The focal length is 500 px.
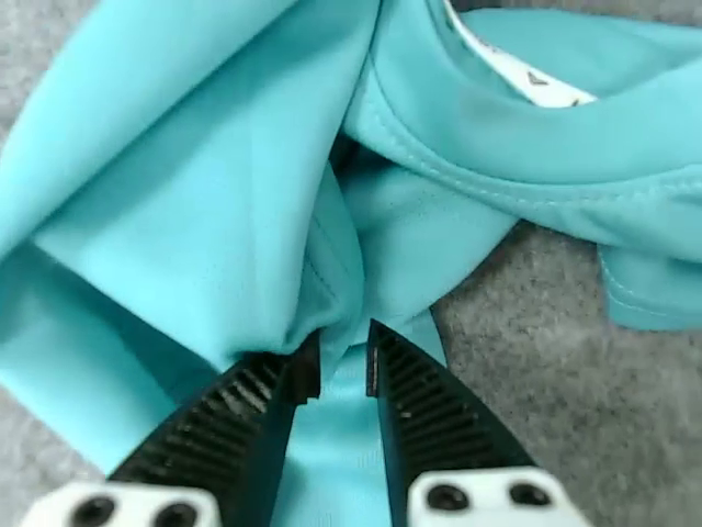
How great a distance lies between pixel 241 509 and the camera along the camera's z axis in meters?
0.078

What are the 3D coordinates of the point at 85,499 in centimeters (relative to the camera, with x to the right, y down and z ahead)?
(-3.7, 3.5, 7.2)

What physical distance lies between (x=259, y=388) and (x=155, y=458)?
0.084ft

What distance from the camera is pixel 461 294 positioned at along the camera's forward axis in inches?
6.10

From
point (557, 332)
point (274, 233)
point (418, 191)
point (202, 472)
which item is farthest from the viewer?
point (557, 332)

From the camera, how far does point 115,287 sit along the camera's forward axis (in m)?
0.114

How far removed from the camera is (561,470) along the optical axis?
0.514 ft

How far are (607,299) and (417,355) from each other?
0.071m

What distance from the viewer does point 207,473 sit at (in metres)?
0.082

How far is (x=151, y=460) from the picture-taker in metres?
0.083

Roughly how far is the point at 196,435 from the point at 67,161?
2.31 inches

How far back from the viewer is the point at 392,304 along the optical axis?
14.0 centimetres

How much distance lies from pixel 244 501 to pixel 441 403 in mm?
41

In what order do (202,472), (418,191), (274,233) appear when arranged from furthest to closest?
(418,191) > (274,233) > (202,472)

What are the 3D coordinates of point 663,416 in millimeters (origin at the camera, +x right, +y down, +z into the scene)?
(100, 49, 154)

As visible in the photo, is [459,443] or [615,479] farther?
[615,479]

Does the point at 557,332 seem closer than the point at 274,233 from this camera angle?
No

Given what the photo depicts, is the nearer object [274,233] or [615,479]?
[274,233]

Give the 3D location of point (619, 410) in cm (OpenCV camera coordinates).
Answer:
(8.7, 4.7, 15.5)

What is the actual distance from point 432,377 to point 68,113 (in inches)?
3.52

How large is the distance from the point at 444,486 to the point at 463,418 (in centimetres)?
2.0

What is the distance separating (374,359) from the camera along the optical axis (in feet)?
0.389

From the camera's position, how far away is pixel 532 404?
156mm
